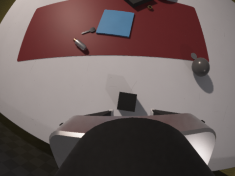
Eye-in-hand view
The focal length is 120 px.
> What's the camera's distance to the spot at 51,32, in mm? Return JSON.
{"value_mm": 351}
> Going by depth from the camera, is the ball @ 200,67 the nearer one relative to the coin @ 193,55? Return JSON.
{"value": true}
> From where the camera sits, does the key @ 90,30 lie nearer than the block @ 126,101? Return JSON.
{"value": false}
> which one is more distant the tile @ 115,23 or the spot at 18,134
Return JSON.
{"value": "spot at 18,134"}
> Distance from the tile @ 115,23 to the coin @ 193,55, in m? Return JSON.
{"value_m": 0.266}
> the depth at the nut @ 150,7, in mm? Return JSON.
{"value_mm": 349}
